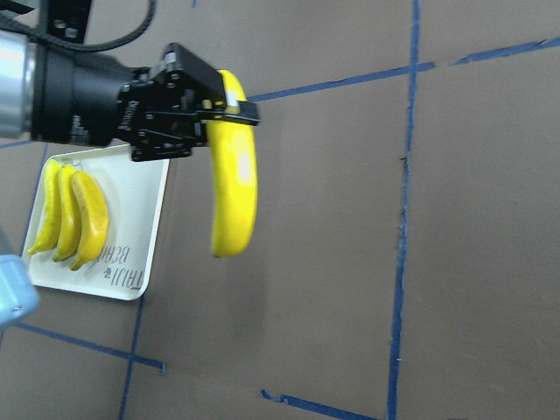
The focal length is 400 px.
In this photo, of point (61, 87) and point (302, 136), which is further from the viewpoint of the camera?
point (302, 136)

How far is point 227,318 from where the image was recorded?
54.1cm

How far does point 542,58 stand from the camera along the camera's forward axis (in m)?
0.41

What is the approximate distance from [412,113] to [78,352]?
64.9 centimetres

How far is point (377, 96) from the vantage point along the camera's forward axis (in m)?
0.50

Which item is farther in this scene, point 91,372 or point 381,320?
point 91,372

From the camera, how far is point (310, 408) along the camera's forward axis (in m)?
0.46

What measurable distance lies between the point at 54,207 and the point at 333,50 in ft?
1.95

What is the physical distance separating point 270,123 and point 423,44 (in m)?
0.22

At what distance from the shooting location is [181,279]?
0.60 meters

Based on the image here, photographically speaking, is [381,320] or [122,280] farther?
[122,280]

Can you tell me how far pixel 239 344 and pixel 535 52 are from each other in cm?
47.4

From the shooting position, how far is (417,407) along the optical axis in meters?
0.40

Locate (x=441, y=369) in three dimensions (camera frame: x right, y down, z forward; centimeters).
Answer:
(15.7, 15.8, 39.5)

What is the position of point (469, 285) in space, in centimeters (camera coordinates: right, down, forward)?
(18.6, 7.6, 39.9)

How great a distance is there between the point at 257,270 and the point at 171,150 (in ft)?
0.74

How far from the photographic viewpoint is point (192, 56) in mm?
310

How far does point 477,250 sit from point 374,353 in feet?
0.50

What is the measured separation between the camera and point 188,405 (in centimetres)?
54.3

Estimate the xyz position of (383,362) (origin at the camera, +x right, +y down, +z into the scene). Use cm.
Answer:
(10.8, 16.2, 42.4)

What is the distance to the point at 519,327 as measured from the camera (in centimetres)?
37.0

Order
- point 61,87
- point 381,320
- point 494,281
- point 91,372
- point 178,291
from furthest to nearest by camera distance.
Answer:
point 91,372, point 178,291, point 381,320, point 494,281, point 61,87

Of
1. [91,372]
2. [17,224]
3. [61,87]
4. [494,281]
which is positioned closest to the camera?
[61,87]
